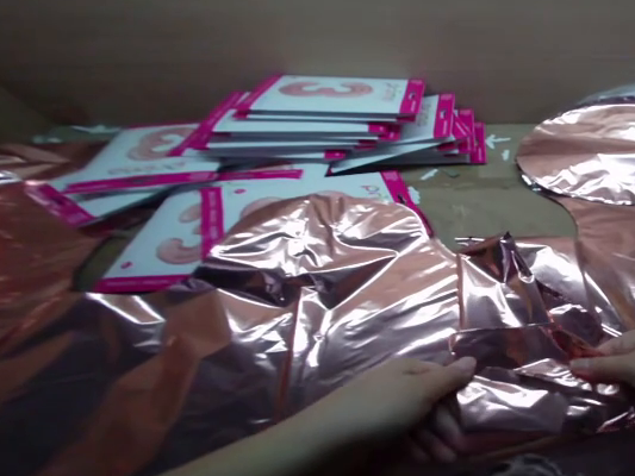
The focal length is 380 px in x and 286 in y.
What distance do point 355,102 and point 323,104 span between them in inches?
1.36

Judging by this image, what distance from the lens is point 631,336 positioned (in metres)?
0.202

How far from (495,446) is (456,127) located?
0.452 meters

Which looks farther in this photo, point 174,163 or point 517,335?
point 174,163

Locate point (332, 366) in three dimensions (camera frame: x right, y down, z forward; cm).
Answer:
(1.0, 13.1, 32.4)

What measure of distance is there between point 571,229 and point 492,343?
19.6cm

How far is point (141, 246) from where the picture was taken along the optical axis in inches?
19.79

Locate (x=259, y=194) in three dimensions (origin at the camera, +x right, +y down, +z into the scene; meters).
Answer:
(-0.052, -0.061, 0.478)

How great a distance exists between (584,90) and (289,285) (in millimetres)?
528

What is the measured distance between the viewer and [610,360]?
0.675 ft

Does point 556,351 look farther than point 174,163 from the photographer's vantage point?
No

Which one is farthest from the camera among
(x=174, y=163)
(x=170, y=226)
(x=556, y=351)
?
(x=174, y=163)

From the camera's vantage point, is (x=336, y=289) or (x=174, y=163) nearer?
(x=336, y=289)

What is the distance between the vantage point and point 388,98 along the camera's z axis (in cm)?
48.8

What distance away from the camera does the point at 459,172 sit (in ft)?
1.584

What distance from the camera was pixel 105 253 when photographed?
1.703ft

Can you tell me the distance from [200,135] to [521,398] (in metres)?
0.496

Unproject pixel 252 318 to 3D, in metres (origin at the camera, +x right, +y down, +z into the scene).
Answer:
(-0.047, 0.087, 0.377)

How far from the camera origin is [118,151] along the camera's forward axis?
613 millimetres

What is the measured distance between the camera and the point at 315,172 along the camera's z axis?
51.4cm

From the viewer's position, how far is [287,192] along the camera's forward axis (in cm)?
47.4

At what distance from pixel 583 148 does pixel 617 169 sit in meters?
0.078

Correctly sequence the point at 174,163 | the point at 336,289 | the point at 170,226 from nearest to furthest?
the point at 336,289
the point at 170,226
the point at 174,163
